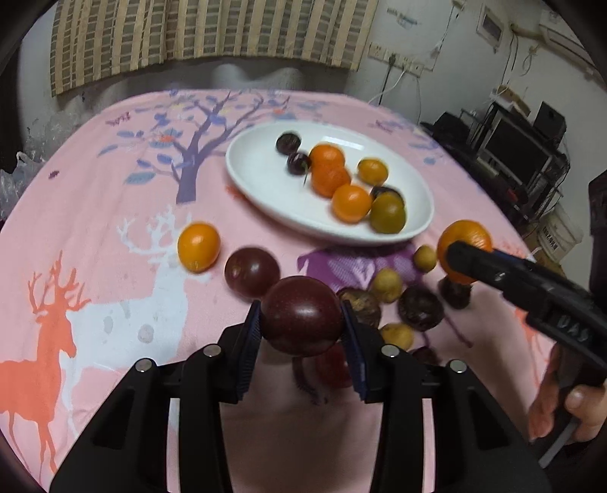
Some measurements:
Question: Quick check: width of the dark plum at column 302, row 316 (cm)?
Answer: 3.9 cm

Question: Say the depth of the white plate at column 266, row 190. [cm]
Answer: 24.4 cm

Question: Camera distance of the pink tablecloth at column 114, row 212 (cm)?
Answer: 18.8 cm

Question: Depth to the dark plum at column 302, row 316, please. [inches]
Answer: 3.9 in

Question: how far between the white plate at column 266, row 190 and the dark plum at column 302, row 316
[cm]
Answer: 17.6 cm

